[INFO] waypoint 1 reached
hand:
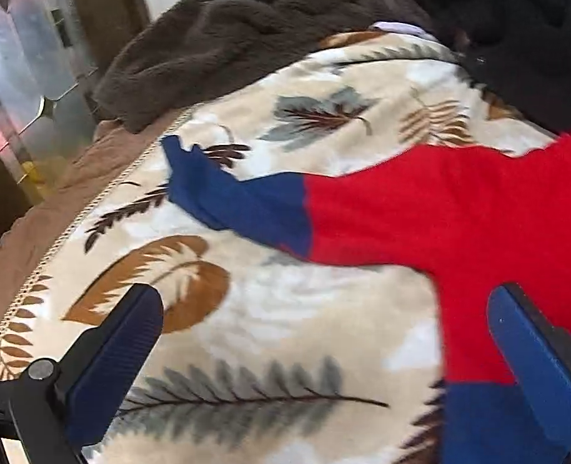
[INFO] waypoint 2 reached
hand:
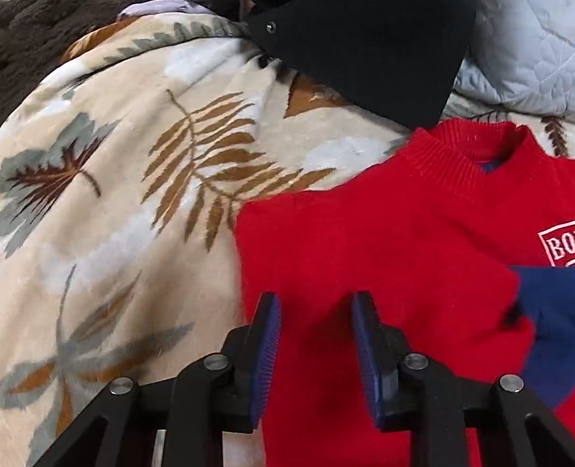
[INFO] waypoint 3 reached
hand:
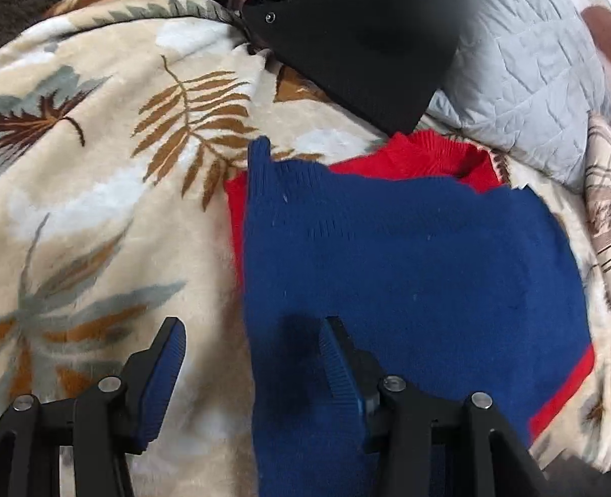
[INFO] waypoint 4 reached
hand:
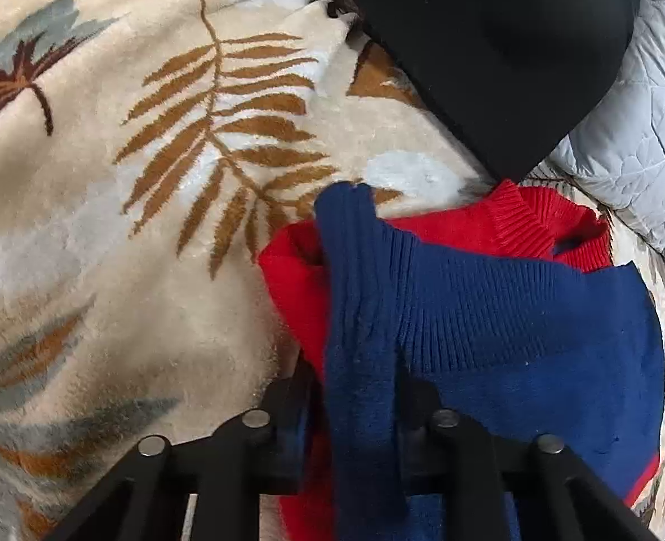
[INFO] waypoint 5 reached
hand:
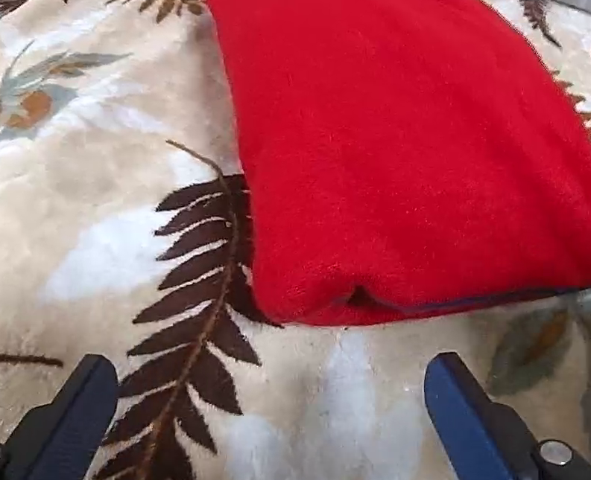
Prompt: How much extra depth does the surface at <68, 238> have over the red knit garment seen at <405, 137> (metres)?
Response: 0.034 m

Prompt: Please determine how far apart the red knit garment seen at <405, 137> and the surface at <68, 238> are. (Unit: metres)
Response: 0.149 m

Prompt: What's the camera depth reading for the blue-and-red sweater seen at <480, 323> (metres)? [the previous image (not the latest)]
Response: 0.137 m

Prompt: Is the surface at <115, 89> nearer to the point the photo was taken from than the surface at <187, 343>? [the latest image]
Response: No

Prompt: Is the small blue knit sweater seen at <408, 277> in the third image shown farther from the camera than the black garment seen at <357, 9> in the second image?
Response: No

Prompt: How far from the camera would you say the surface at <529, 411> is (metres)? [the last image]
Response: 0.166 m

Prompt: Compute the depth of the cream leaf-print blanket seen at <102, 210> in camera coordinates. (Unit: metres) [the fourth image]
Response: 0.110 m

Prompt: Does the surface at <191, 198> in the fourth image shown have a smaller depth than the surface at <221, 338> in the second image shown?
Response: Yes

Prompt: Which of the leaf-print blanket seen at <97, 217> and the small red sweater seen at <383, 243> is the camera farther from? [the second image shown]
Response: The leaf-print blanket

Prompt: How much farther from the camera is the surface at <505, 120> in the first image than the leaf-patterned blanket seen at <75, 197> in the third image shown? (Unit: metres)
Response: 0.290 m

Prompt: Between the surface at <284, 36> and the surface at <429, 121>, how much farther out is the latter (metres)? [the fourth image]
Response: 0.040 m

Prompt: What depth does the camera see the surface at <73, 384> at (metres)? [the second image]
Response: 0.143 m

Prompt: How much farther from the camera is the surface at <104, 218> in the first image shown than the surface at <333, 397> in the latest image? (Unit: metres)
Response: 0.244 m

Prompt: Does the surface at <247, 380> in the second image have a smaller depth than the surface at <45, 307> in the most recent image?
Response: Yes

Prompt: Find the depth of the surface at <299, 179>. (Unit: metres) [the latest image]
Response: 0.149 m

